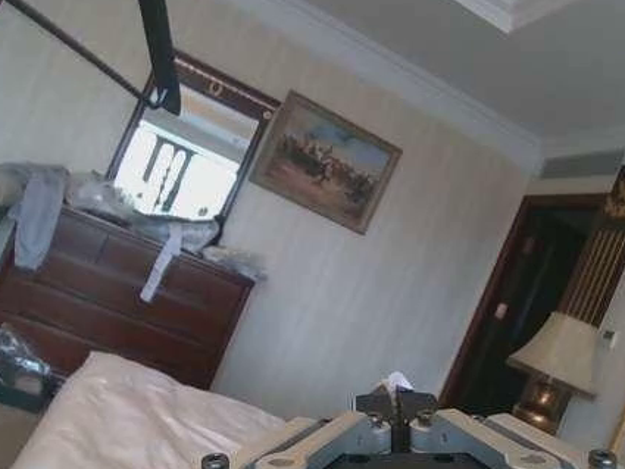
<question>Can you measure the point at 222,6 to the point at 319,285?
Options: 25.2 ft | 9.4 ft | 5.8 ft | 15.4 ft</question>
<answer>5.8 ft</answer>
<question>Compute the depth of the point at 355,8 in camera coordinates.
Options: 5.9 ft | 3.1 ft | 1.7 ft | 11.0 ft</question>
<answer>11.0 ft</answer>
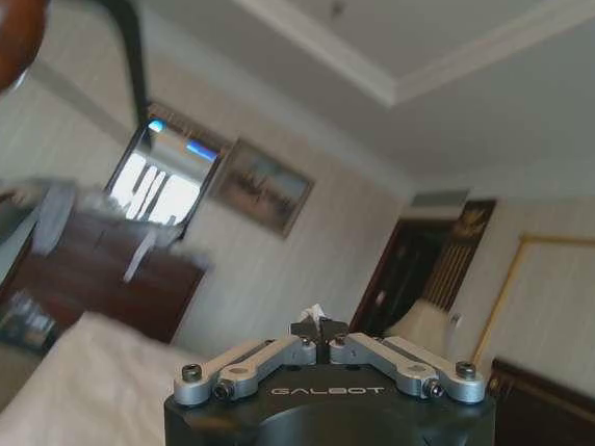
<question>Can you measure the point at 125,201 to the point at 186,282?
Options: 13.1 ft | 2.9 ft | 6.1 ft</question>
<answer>2.9 ft</answer>
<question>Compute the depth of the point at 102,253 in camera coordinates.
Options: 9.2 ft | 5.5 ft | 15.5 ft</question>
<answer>9.2 ft</answer>
